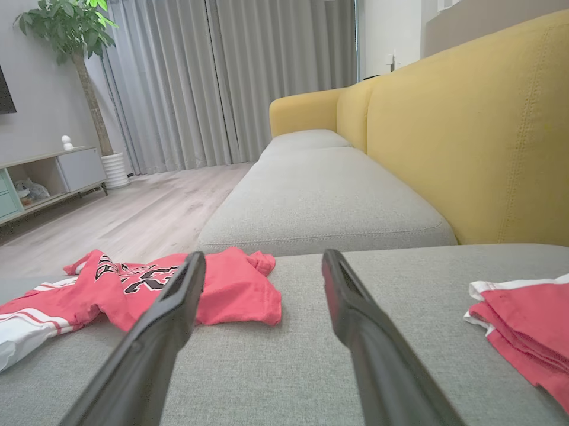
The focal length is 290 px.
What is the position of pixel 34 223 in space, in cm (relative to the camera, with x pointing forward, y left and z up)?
(217.5, 202.6, -8.1)

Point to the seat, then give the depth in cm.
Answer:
[402, 316], 27.9 cm

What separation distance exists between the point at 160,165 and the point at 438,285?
12.986 ft

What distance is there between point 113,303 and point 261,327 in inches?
6.24

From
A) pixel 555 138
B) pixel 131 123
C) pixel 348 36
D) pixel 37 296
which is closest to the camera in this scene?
pixel 37 296

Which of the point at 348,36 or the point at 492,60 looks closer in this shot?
the point at 492,60

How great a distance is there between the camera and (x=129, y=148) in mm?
3726

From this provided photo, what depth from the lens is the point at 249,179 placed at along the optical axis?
3.403 ft

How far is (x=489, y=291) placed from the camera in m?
0.263

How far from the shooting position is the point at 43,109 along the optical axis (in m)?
2.532

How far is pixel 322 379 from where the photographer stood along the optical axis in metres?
0.215

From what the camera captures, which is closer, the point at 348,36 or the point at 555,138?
the point at 555,138

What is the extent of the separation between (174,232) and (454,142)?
143.0 cm

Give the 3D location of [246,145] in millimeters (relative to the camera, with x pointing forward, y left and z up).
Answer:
(3666, 470, 838)

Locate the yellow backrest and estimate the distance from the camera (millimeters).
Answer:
(503, 131), 503 millimeters

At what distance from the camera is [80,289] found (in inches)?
14.01

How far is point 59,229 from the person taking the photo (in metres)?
1.940

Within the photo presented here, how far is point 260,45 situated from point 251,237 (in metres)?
3.327

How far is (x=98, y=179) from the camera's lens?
106.12 inches
